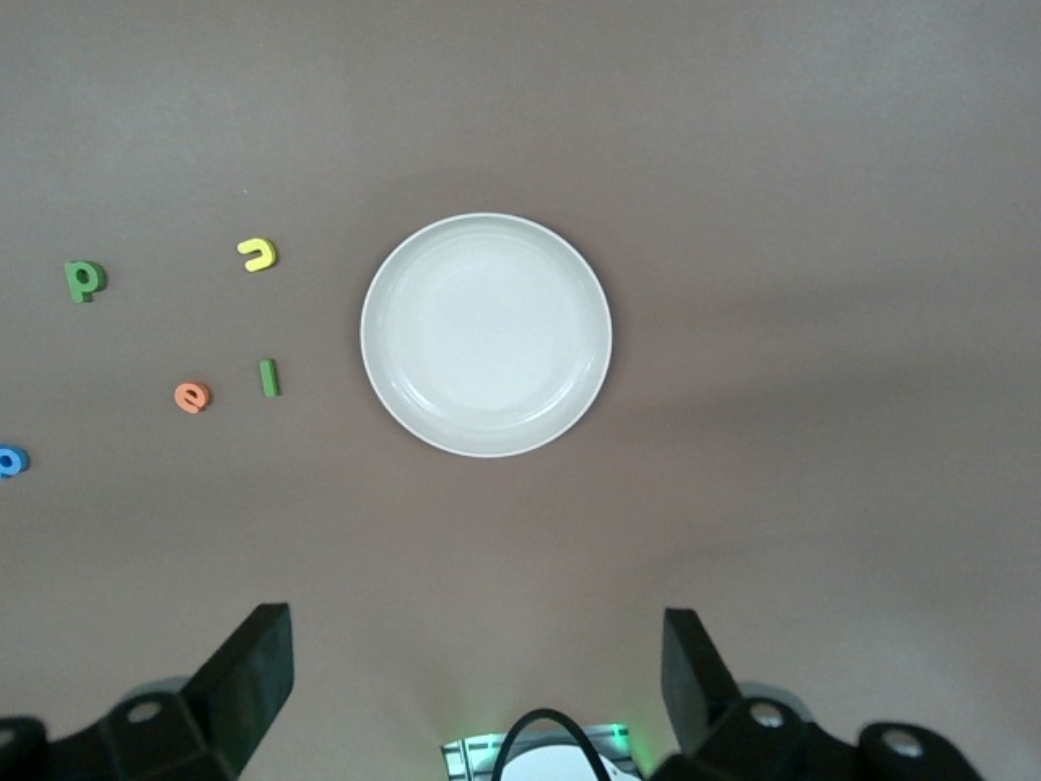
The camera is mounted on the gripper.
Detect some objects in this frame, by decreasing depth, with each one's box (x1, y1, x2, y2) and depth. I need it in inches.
blue letter: [0, 444, 29, 480], 21.4 in
white plate: [361, 213, 612, 457], 20.3 in
green letter p: [65, 260, 106, 303], 19.7 in

